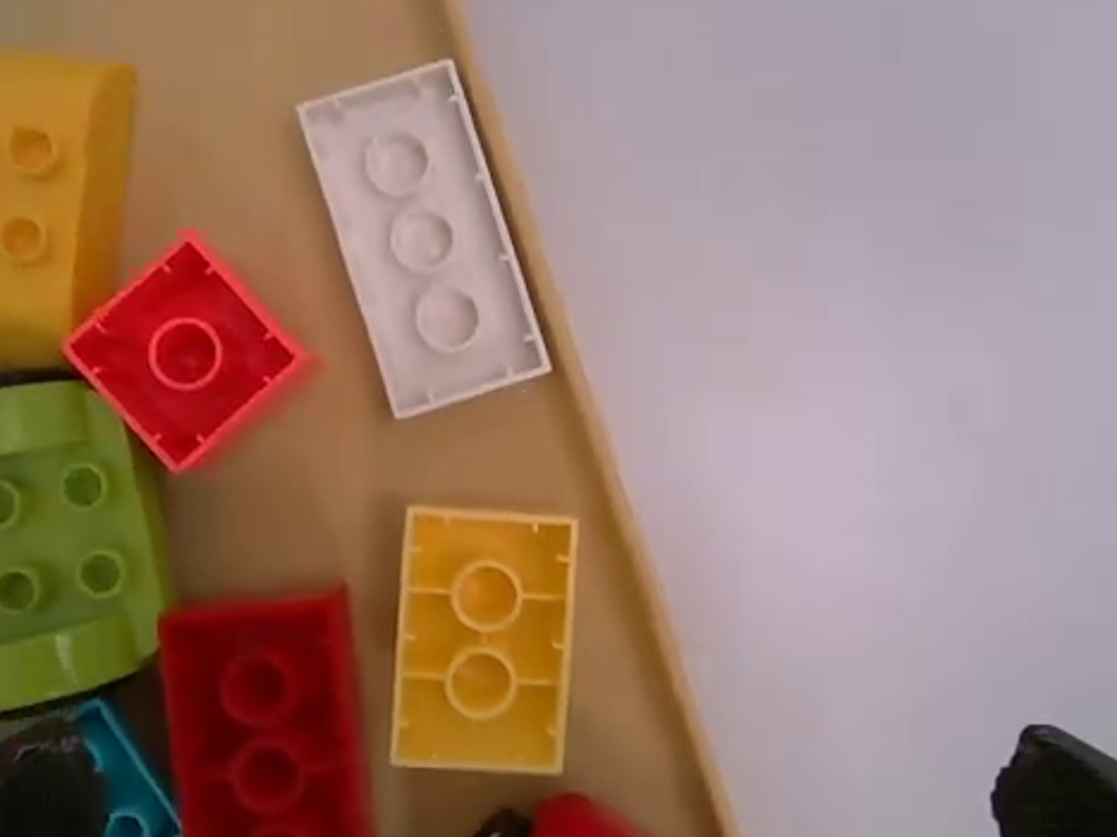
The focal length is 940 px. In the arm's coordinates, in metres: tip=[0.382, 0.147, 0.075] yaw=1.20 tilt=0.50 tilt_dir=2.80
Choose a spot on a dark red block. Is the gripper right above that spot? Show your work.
Dark red block: pixel (271, 768)
Where the gripper would land: (554, 640)
Offset right in the image ~ -0.053 m
Offset up in the image ~ -0.024 m
Image right, in the arm's axes = (cos(yaw), sin(yaw)) = (cos(1.20), sin(1.20)) = (0.362, 0.932)
Image up, in the arm's axes = (-sin(yaw), cos(yaw)) = (-0.932, 0.362)
Move = offset right * image right + offset up * image up = -0.053 * (0.362, 0.932) + (-0.024) * (-0.932, 0.362) = (0.003, -0.058) m
Goal = tip + move = (0.382, 0.147) + (0.003, -0.058) = (0.385, 0.089) m
Distance to move = sqrt(0.003**2 + (-0.058)**2) = 0.058 m
Lined up (within 0.02 m)? 0.058 >= 0.02, so no
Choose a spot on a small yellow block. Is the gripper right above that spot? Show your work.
Small yellow block: pixel (486, 639)
Where the gripper would land: (554, 640)
Offset right in the image ~ -0.013 m
Offset up in the image ~ 0.000 m
Image right, in the arm's axes = (cos(yaw), sin(yaw)) = (cos(1.20), sin(1.20)) = (0.362, 0.932)
Image up, in the arm's axes = (-sin(yaw), cos(yaw)) = (-0.932, 0.362)
Move = offset right * image right + offset up * image up = -0.013 * (0.362, 0.932) + 0.000 * (-0.932, 0.362) = (-0.005, -0.012) m
Goal = tip + move = (0.382, 0.147) + (-0.005, -0.012) = (0.377, 0.135) m
Distance to move = sqrt((-0.005)**2 + (-0.012)**2) = 0.013 m
Lined up (within 0.02 m)? 0.013 < 0.02, so yes
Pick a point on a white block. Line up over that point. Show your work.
White block: pixel (422, 240)
Where the gripper would land: (554, 640)
Offset right in the image ~ -0.026 m
Offset up in the image ~ 0.077 m
Image right, in the arm's axes = (cos(yaw), sin(yaw)) = (cos(1.20), sin(1.20)) = (0.362, 0.932)
Image up, in the arm's axes = (-sin(yaw), cos(yaw)) = (-0.932, 0.362)
Move = offset right * image right + offset up * image up = -0.026 * (0.362, 0.932) + 0.077 * (-0.932, 0.362) = (-0.081, 0.004) m
Goal = tip + move = (0.382, 0.147) + (-0.081, 0.004) = (0.301, 0.151) m
Distance to move = sqrt((-0.081)**2 + 0.004**2) = 0.081 m
Already lined up (within 0.02 m)? 0.081 >= 0.02, so no
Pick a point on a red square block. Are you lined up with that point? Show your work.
Red square block: pixel (190, 355)
Where the gripper would land: (554, 640)
Offset right in the image ~ -0.067 m
Offset up in the image ~ 0.053 m
Image right, in the arm's axes = (cos(yaw), sin(yaw)) = (cos(1.20), sin(1.20)) = (0.362, 0.932)
Image up, in the arm's axes = (-sin(yaw), cos(yaw)) = (-0.932, 0.362)
Move = offset right * image right + offset up * image up = -0.067 * (0.362, 0.932) + 0.053 * (-0.932, 0.362) = (-0.074, -0.043) m
Goal = tip + move = (0.382, 0.147) + (-0.074, -0.043) = (0.308, 0.104) m
Distance to move = sqrt((-0.074)**2 + (-0.043)**2) = 0.086 m
Lined up (within 0.02 m)? 0.086 >= 0.02, so no
